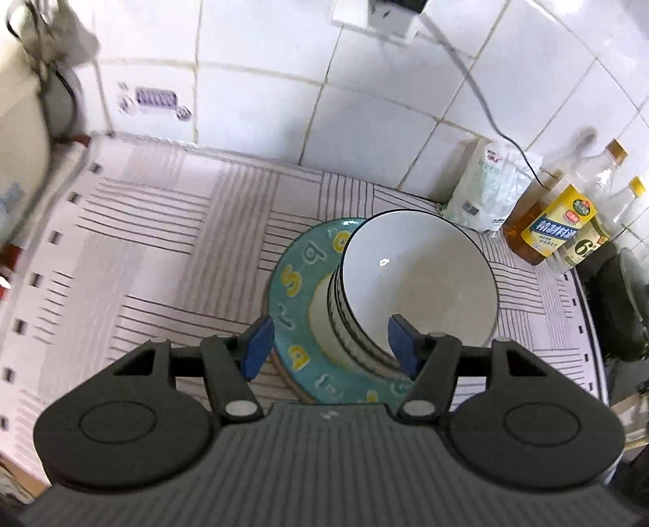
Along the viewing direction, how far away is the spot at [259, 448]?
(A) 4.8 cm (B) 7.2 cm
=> A
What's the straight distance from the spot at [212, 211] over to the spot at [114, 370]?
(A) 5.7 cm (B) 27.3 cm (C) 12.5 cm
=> B
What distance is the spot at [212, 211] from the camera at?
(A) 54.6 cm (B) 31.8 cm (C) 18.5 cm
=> B
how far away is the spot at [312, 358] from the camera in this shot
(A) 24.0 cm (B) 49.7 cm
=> A
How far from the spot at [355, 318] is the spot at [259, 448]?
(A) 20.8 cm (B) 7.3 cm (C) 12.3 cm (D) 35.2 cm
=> C
